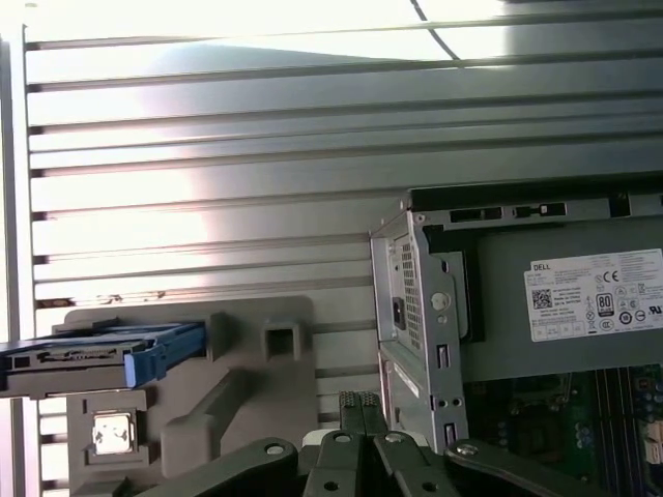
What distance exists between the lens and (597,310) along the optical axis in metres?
0.22

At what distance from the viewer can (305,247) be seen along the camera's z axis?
375 millimetres

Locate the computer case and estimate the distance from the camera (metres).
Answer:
(420, 300), 0.204 metres

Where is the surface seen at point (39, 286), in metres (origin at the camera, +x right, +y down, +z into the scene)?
(-0.265, 0.029, 0.368)

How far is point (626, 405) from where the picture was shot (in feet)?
1.15

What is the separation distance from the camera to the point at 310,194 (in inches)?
14.88

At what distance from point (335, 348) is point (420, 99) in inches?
9.64

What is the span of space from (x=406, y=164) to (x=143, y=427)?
0.33 m

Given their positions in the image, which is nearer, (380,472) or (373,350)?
(380,472)

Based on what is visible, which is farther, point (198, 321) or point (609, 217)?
point (198, 321)

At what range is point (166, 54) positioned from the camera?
1.252 ft

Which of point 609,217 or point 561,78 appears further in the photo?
point 561,78

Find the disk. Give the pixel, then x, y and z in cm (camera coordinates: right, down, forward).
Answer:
(105, 357), at (-11.9, 5.5, 21.4)

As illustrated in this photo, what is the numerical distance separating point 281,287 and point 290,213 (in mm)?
68

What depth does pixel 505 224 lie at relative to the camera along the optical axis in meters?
0.21

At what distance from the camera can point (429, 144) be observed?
383 mm

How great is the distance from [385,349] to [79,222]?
11.72 inches

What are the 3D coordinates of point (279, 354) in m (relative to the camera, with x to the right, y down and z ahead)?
(-0.045, 0.086, 0.352)

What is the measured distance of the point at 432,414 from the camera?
0.647 ft
